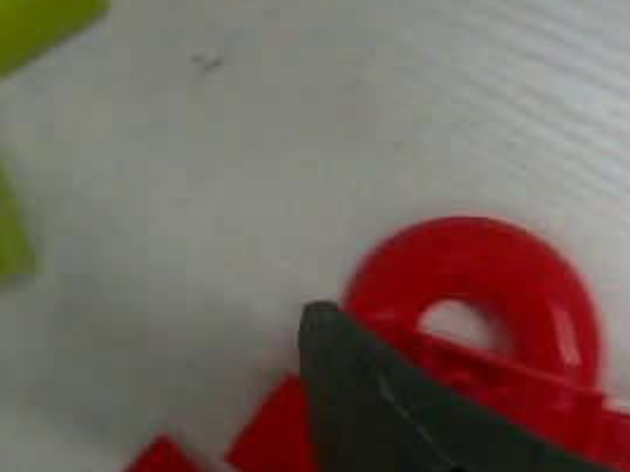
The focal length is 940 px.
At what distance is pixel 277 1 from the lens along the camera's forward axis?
0.193m

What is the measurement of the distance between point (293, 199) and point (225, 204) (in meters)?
0.014

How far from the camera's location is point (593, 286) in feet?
0.623

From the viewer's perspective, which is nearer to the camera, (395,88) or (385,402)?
(385,402)

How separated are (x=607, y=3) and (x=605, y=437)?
8.2cm

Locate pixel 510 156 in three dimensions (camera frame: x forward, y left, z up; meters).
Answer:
(0.191, -0.037, 0.016)

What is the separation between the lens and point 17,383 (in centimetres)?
19.4

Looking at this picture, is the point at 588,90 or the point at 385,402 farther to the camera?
the point at 588,90

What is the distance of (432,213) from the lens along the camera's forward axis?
19.1 centimetres

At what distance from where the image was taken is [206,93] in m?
0.193

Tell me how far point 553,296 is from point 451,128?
0.038 meters

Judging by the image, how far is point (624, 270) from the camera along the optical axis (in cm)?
19.0

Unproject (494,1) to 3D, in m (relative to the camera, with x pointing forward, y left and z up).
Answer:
(0.191, -0.035, 0.047)

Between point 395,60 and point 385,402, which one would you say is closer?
point 385,402

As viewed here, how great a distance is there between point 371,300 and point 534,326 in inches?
1.17

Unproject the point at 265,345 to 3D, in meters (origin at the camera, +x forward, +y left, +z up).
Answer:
(0.192, 0.011, -0.022)

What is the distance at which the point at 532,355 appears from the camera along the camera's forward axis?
0.583 feet

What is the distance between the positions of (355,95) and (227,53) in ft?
0.091

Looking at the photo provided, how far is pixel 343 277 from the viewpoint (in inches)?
7.55

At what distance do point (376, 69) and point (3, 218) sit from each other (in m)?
0.081

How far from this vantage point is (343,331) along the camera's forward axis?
0.425ft
